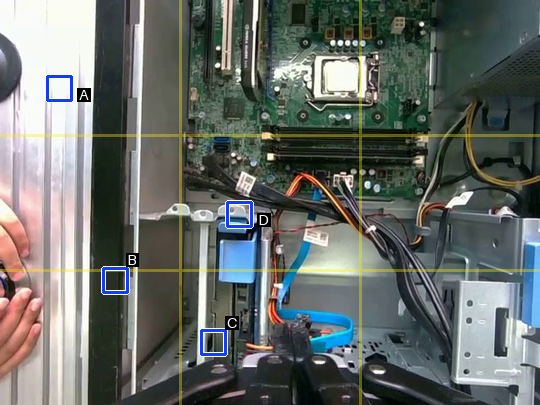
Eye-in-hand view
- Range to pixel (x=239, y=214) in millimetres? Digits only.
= 205
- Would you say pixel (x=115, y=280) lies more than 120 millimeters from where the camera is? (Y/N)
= Y
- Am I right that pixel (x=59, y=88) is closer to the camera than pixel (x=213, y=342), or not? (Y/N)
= N
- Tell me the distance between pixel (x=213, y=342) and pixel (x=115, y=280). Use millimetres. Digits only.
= 73
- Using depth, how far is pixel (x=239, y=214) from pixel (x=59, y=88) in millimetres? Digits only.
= 317
